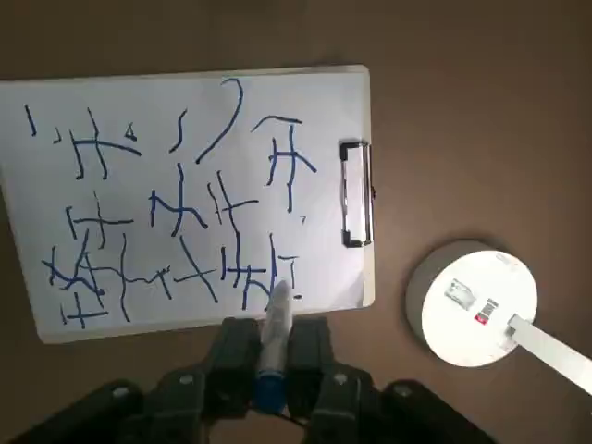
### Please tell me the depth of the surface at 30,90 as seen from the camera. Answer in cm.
27.7 centimetres.

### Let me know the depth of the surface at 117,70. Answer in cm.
28.3 centimetres.

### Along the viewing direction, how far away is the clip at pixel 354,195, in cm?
32.2 centimetres.

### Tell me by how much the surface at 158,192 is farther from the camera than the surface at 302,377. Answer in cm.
19.2 centimetres.

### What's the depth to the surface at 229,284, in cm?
32.8 centimetres.

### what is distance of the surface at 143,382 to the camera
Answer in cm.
33.8 centimetres.

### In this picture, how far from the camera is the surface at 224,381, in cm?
10.9 centimetres.

